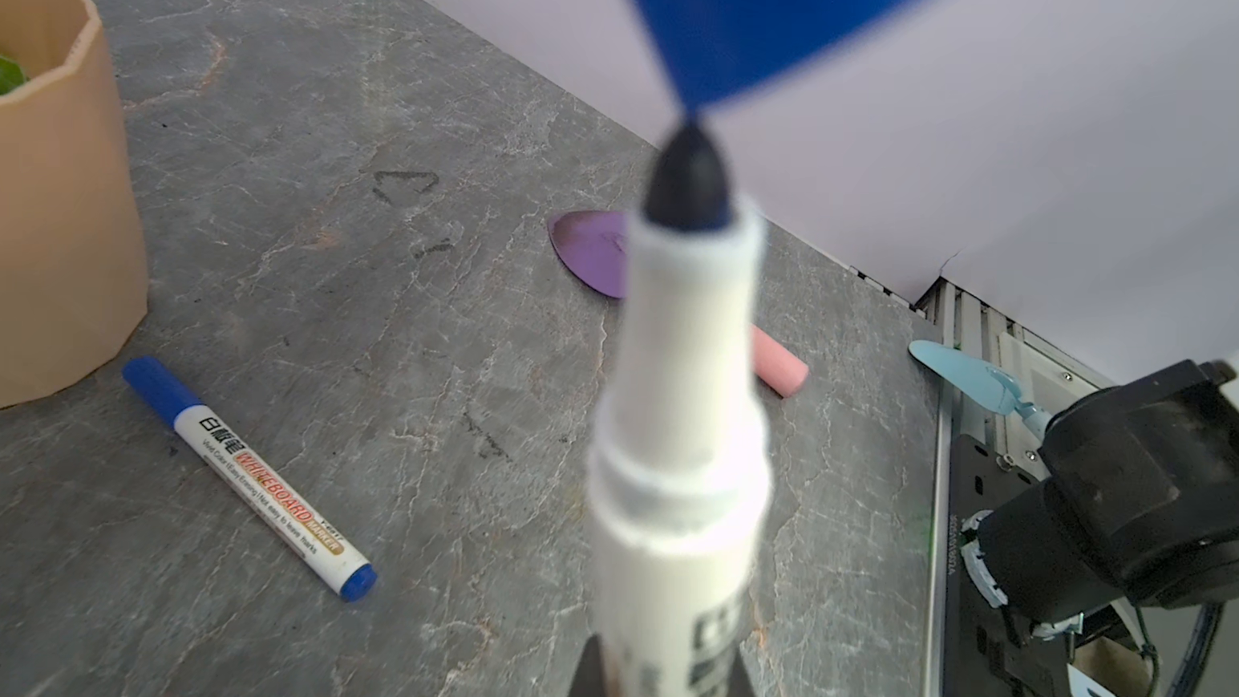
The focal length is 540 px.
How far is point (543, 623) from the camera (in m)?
0.23
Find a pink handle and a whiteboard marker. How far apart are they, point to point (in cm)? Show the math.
Pink handle: pixel (779, 367), depth ≈ 35.4 cm
Whiteboard marker: pixel (319, 544), depth ≈ 20.8 cm
Difference in the image plane ≈ 22.0 cm
Depth difference = 35.4 − 20.8 = 14.6 cm
Distance = √(difference in the image plane² + depth difference²) = √(22.0² + 14.6²) = 26.4 cm
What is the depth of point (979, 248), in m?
0.54
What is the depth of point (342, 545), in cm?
21.1
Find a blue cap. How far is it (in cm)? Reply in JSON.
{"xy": [169, 397], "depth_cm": 22.3}
